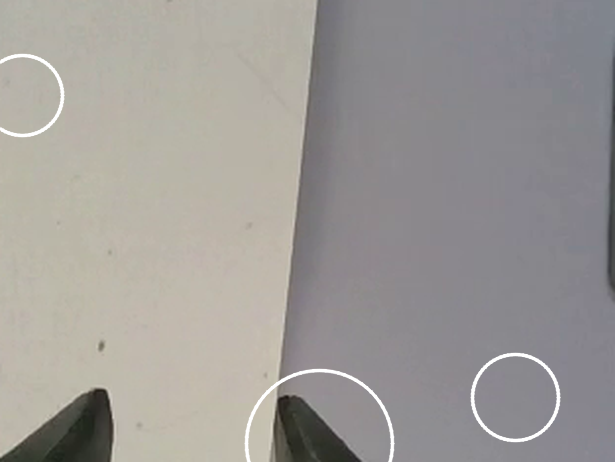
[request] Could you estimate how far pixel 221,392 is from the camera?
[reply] around 56.4 cm
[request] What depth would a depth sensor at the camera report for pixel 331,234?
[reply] around 62.1 cm
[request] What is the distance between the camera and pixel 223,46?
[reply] around 50.2 cm
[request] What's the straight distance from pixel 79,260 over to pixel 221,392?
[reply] around 19.2 cm
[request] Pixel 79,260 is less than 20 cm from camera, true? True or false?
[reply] false
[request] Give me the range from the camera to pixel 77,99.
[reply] around 39.8 cm
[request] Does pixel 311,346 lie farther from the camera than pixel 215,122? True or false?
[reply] true
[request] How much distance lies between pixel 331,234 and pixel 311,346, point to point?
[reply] around 9.5 cm
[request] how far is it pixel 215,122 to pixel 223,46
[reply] around 4.8 cm
